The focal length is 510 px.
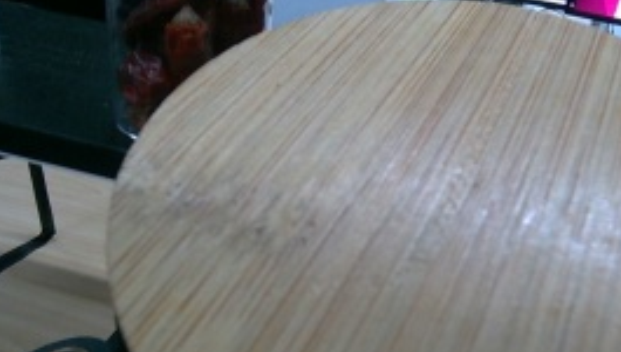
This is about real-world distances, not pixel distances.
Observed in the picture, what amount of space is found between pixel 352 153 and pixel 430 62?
26 millimetres

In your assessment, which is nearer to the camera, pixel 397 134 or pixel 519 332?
pixel 519 332

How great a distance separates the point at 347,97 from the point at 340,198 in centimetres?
2.1

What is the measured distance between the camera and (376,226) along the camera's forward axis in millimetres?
69

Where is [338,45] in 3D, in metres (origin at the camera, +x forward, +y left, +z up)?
(0.096, -0.005, 0.024)

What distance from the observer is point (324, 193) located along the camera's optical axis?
0.073m

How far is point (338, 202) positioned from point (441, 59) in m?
0.037

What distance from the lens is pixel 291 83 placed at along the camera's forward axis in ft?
0.294

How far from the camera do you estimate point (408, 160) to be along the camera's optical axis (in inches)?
2.99

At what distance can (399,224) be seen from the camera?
0.225 ft

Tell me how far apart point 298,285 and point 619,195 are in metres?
0.047

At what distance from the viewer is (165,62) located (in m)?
0.195

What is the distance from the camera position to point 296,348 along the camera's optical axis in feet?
0.192

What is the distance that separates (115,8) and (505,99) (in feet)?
0.529

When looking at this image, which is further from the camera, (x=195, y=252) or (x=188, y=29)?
(x=188, y=29)

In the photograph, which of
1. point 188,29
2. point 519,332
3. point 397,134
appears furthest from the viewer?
point 188,29

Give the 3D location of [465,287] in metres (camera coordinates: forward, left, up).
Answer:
(0.061, -0.019, -0.014)

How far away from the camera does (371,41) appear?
96 mm

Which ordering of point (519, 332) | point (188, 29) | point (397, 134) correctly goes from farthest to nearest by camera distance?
point (188, 29)
point (397, 134)
point (519, 332)

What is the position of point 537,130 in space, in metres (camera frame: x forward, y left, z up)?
(0.078, -0.036, 0.007)

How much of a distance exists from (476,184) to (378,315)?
0.025 metres

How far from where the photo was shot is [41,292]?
1.262 feet
